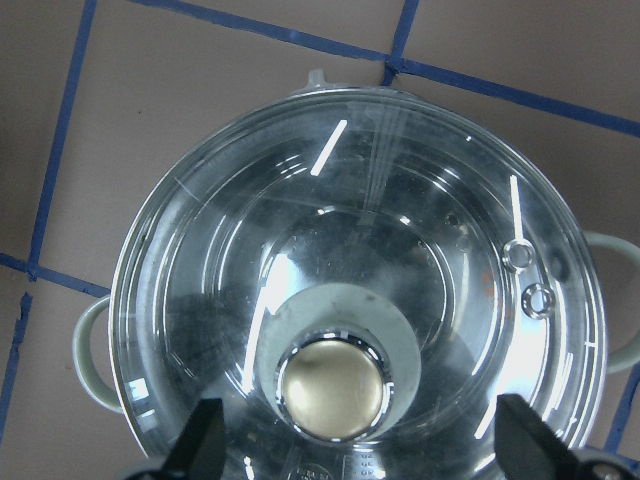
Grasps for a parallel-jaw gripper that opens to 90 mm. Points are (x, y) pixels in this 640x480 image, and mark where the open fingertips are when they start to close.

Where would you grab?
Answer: [[320, 252], [358, 451]]

